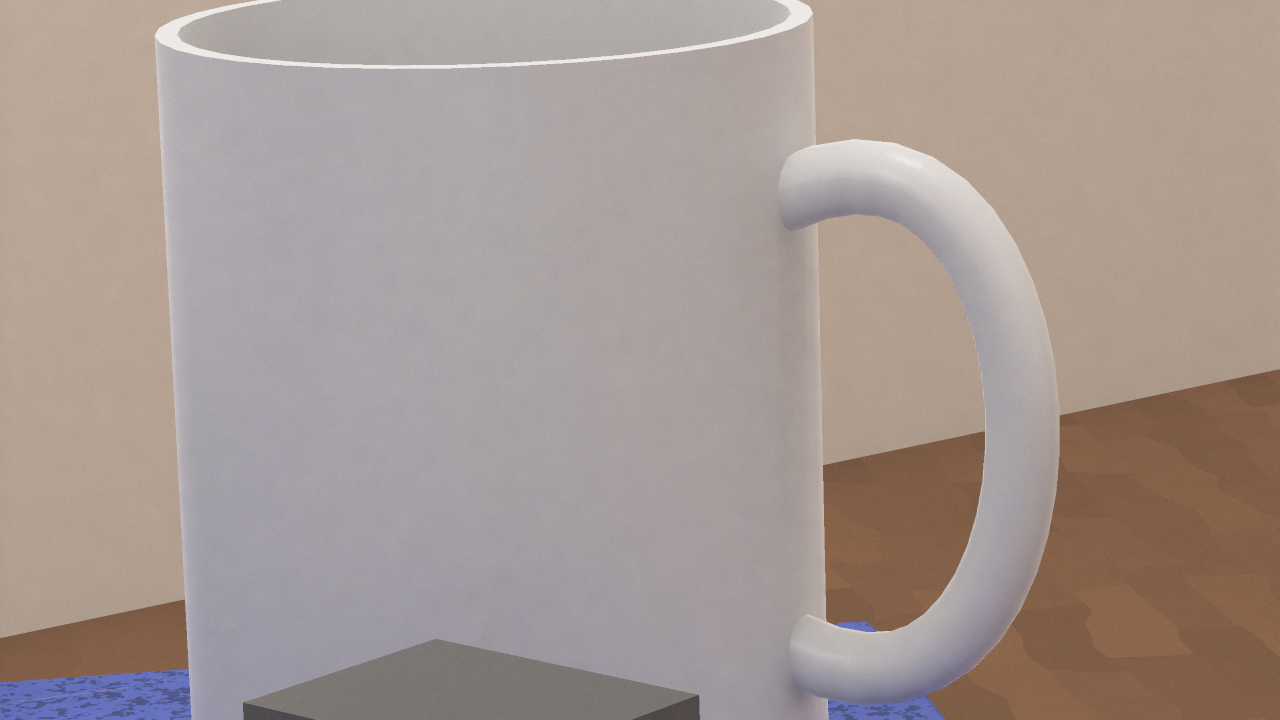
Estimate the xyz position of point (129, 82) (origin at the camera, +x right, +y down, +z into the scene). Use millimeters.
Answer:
(-385, -210, 3252)

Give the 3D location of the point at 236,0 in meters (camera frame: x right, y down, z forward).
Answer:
(-0.309, -0.275, 3.298)

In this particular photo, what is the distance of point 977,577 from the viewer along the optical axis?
0.572 m

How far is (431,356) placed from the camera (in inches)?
21.83

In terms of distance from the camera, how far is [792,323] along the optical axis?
57.9cm

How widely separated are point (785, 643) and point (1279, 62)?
3.460 meters

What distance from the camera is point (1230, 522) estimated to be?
348.7 centimetres

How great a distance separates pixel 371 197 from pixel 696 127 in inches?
1.70

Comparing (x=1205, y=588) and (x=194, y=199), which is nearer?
(x=194, y=199)

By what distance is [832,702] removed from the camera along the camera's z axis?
2.175 feet

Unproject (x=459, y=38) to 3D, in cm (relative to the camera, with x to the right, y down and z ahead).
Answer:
(-2.6, -4.7, 63.2)

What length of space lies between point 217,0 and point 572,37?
2.685m

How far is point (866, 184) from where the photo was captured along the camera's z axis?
56.7 cm

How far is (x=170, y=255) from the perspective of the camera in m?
0.585

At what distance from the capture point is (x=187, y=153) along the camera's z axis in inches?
22.51

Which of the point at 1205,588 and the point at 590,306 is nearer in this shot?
the point at 590,306

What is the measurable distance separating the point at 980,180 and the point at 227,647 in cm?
322.6

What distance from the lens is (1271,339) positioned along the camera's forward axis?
403.1cm

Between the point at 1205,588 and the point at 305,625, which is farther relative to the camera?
the point at 1205,588

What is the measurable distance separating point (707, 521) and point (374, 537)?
0.145 ft

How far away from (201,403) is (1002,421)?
0.352 feet
